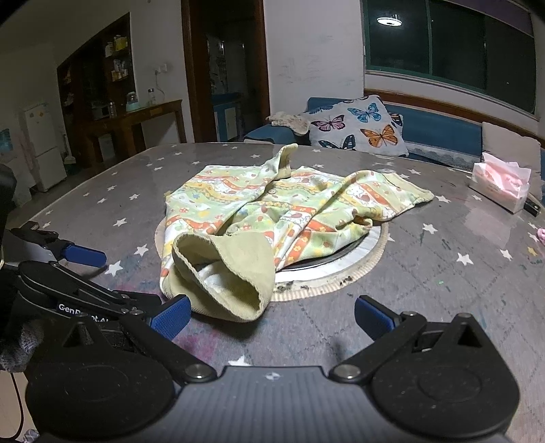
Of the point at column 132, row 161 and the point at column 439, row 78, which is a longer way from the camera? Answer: The point at column 439, row 78
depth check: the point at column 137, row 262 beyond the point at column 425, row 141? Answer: No
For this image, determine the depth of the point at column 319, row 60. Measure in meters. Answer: 1.61 m
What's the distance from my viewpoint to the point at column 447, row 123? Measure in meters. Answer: 1.35 m
